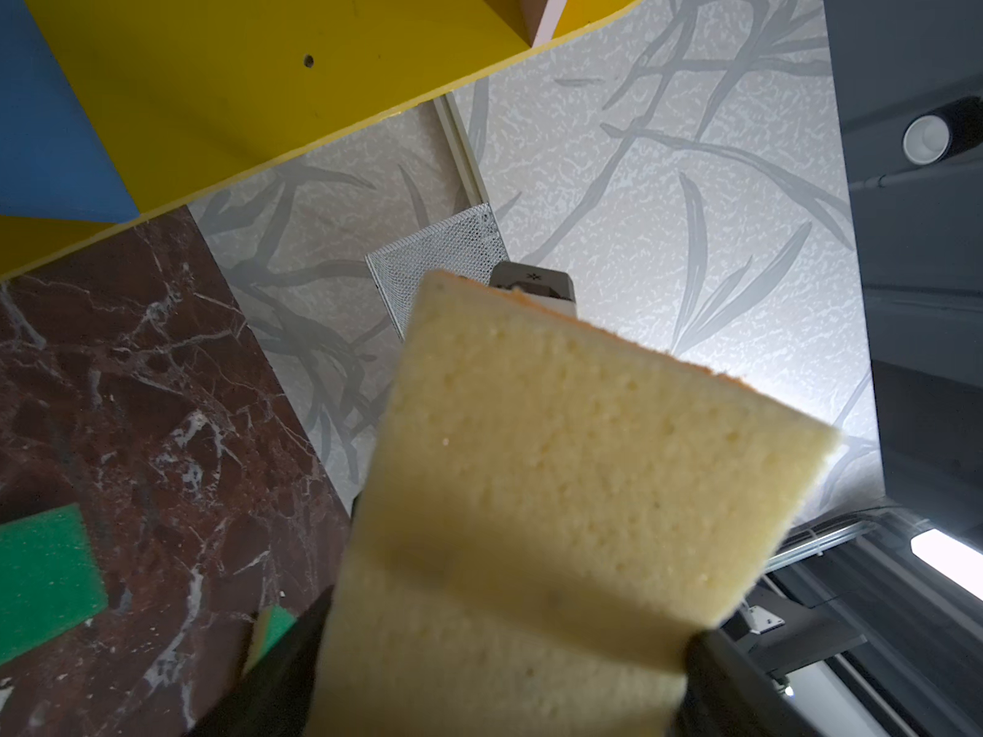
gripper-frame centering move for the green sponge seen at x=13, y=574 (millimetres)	271 left; 112 down
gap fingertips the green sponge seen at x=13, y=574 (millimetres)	308
